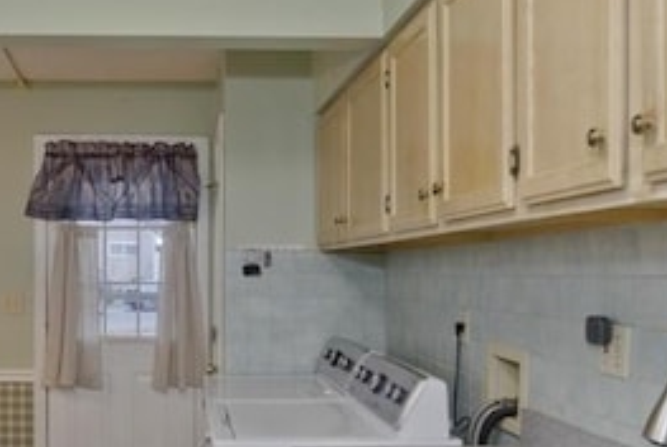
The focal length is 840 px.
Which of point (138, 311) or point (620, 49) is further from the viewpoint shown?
point (138, 311)

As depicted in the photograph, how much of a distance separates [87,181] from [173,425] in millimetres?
1375

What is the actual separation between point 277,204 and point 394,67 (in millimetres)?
1143

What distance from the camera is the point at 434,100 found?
7.03 feet

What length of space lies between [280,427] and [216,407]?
0.33 metres

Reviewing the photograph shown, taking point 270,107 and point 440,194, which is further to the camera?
point 270,107

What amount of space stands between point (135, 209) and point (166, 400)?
1.04m

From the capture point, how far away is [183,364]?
4.32m

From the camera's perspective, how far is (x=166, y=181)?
435 cm

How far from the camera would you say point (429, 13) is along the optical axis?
2207 millimetres

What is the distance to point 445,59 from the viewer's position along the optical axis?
209 cm

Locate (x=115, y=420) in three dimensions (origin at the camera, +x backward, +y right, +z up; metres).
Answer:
(-4.33, -1.17, -1.05)

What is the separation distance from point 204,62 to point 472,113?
2.49 metres

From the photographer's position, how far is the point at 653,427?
118 centimetres

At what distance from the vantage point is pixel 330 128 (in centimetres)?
329

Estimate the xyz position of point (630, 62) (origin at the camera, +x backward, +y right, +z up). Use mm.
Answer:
(-1315, 401, 217)

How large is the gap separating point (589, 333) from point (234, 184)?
1892 mm

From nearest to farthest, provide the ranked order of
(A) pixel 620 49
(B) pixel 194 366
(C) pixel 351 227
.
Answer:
(A) pixel 620 49
(C) pixel 351 227
(B) pixel 194 366

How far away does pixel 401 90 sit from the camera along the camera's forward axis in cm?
243

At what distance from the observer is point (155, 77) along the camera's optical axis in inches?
175

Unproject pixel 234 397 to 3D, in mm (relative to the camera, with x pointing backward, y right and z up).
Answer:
(-2850, -341, -598)

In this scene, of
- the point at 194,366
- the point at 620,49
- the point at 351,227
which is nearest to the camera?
the point at 620,49

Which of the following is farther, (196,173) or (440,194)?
(196,173)
